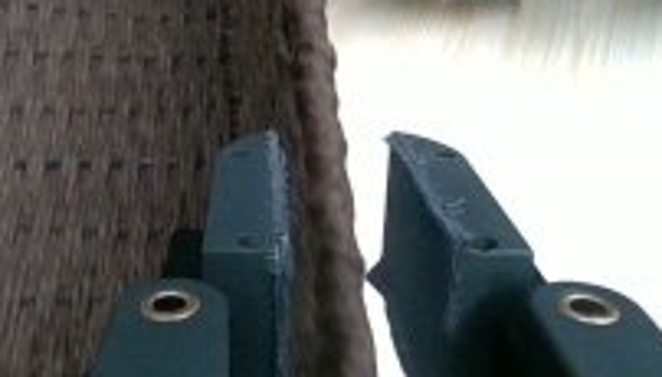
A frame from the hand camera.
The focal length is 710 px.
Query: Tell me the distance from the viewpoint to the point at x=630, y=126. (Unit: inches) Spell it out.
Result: Fourteen inches.
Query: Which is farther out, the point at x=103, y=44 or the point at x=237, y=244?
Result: The point at x=103, y=44.
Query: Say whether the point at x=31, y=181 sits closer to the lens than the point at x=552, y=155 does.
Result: Yes.
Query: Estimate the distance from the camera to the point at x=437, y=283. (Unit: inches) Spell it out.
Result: Three inches.
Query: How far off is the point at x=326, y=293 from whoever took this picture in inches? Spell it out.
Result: Four inches.
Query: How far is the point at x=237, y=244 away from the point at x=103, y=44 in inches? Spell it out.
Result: Eight inches.
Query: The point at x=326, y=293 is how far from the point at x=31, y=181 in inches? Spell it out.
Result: Seven inches.
